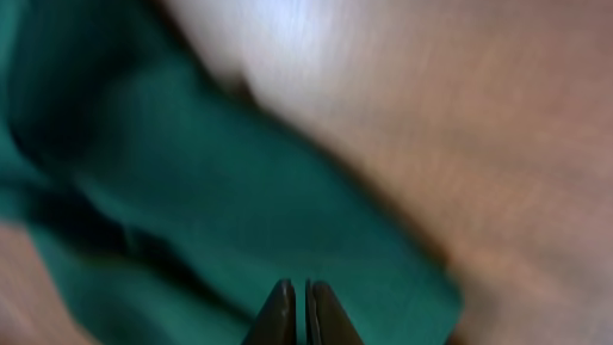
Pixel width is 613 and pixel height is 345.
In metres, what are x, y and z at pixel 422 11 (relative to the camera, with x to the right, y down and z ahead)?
(0.048, -0.066, 0.154)

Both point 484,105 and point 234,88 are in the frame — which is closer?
point 484,105

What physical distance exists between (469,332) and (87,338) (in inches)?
12.98

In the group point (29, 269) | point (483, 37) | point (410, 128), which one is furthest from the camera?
point (29, 269)

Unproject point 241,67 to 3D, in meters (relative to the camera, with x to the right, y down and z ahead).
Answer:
(-0.034, -0.056, 0.203)

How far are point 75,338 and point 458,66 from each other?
39.7 cm

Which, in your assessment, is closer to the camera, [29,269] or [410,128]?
[410,128]

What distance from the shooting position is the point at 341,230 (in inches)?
7.58

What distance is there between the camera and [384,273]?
187 mm

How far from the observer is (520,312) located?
16.3 cm

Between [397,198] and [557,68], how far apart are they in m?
0.081

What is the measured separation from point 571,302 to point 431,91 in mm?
100

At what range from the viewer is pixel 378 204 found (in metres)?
0.183

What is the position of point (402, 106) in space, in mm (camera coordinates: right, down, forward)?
(42, -29, 167)

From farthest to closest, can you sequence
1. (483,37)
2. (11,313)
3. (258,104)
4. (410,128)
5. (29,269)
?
(11,313), (29,269), (258,104), (410,128), (483,37)

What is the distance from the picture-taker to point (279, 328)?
0.224 ft

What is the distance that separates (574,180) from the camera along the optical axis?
0.469ft

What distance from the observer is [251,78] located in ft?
0.663

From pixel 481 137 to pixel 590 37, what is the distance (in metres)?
0.050

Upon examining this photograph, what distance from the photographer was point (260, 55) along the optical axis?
0.643 feet

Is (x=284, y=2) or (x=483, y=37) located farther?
(x=284, y=2)

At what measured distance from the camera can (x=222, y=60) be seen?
0.209 metres

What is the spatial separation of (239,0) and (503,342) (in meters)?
0.203
